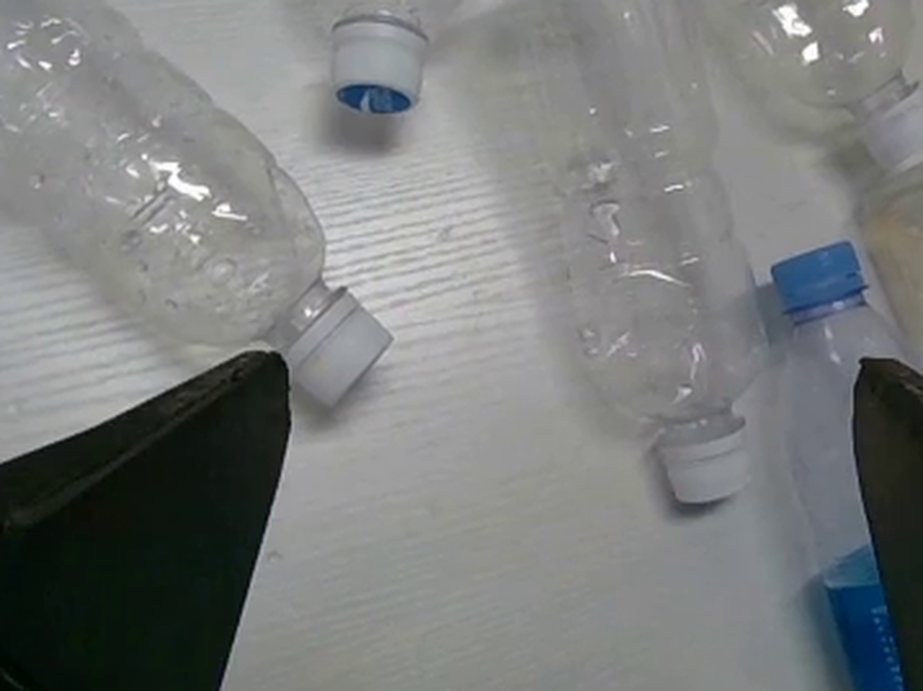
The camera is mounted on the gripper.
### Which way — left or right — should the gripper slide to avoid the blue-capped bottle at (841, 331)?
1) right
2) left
2) left

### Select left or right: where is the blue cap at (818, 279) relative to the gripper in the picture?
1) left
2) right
2) right

